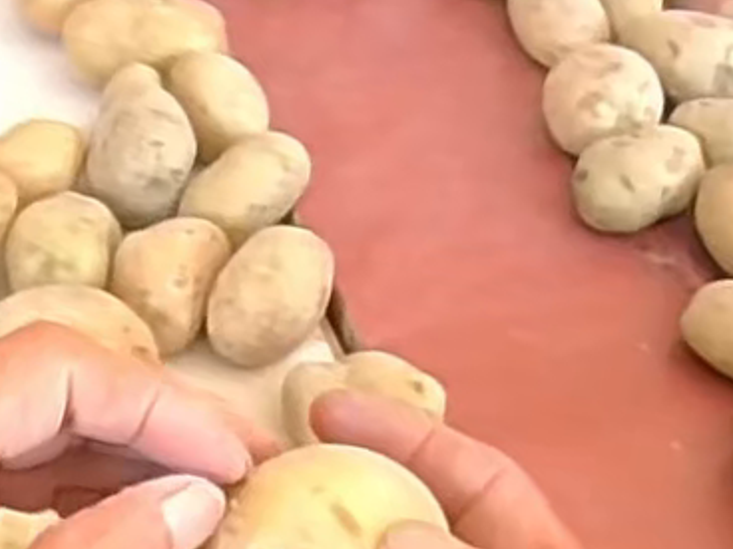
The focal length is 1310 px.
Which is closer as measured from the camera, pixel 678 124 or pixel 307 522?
pixel 307 522

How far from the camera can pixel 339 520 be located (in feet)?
0.911

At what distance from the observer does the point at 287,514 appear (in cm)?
27.7

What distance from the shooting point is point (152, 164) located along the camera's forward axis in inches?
24.02

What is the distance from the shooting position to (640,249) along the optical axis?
0.662m

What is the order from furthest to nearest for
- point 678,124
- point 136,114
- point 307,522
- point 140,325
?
point 678,124 → point 136,114 → point 140,325 → point 307,522

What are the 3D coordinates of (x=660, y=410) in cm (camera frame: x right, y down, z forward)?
(13.0, 6.1, 59.3)

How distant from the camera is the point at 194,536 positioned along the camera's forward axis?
273 mm

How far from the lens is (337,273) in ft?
2.029

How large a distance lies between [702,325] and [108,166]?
0.282 m

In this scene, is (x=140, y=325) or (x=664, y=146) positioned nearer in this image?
(x=140, y=325)

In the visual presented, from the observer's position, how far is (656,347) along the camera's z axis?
0.619 metres

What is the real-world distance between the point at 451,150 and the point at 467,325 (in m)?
0.121

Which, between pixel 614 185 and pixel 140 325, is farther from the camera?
pixel 614 185

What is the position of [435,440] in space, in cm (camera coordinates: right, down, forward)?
(1.6, 3.9, 31.3)

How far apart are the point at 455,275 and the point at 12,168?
21.6 cm

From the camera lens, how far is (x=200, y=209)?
2.028 feet

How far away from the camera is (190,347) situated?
0.587m

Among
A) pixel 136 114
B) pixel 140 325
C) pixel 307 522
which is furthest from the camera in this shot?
pixel 136 114

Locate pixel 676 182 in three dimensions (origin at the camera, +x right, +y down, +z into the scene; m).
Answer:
(0.149, -0.045, 0.648)

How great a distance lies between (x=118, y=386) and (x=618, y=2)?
563 millimetres

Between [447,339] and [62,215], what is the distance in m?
0.183

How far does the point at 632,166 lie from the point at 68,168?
272mm
